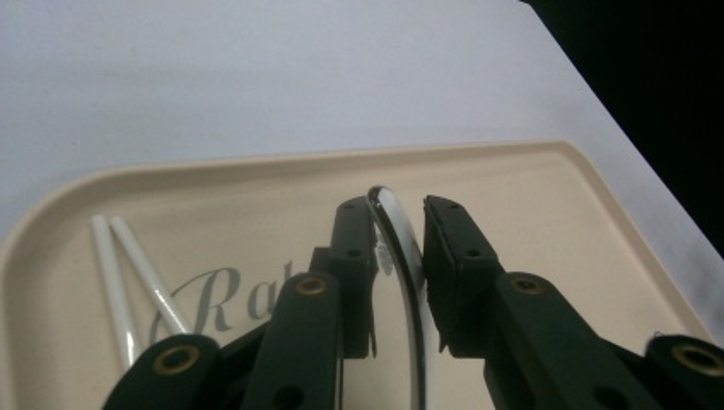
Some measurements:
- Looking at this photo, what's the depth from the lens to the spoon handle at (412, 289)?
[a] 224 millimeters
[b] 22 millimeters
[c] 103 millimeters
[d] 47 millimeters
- c
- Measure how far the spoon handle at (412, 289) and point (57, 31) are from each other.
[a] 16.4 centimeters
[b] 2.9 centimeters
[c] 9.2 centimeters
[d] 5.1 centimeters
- a
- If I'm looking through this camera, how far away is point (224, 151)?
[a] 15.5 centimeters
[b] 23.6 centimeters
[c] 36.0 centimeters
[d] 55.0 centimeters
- a
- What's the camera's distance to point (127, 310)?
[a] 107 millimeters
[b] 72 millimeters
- a
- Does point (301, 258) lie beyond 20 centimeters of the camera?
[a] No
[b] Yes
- a
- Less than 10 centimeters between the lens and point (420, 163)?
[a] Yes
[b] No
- b
